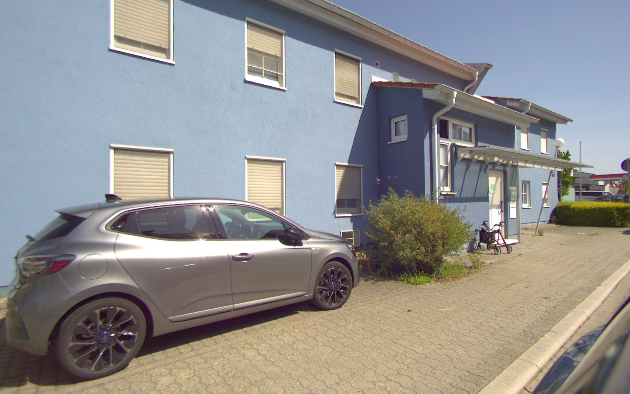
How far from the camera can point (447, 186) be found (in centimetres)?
844

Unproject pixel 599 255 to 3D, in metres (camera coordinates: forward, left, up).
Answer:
(8.00, -7.10, -1.46)

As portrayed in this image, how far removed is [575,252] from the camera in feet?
27.8

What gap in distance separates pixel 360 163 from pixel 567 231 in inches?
422

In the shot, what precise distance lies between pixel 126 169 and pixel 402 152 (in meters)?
6.13

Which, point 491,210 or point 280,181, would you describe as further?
point 491,210

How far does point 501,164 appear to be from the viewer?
394 inches

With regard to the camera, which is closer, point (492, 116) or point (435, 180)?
point (435, 180)

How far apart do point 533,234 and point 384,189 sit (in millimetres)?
7436

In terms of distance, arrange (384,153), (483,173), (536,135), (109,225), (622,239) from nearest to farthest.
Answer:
(109,225) < (384,153) < (483,173) < (622,239) < (536,135)

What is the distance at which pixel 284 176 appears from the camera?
717 centimetres

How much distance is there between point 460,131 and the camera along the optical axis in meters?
8.95

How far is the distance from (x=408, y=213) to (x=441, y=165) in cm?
316

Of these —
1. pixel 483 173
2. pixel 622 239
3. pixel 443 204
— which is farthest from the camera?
pixel 622 239

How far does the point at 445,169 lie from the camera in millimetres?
8521

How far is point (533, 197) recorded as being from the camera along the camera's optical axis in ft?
53.0

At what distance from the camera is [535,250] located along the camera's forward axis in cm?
882

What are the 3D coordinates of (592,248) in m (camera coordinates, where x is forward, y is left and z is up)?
(9.12, -7.88, -1.49)

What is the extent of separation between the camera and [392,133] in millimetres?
8661

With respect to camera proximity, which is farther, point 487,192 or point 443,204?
point 487,192

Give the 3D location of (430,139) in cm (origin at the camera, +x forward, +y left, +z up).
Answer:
(782, -286, 124)

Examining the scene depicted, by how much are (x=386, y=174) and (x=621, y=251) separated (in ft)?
21.1

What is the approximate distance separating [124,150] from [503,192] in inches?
412
